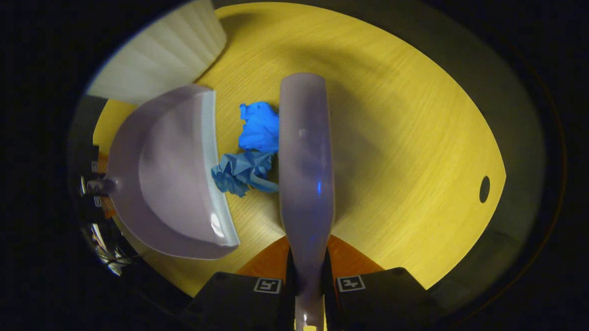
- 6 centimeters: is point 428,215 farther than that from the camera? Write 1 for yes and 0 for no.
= 1
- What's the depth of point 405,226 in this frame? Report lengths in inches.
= 5.5
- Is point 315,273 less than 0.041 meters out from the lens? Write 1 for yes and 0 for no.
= 0
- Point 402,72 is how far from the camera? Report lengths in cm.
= 12.3
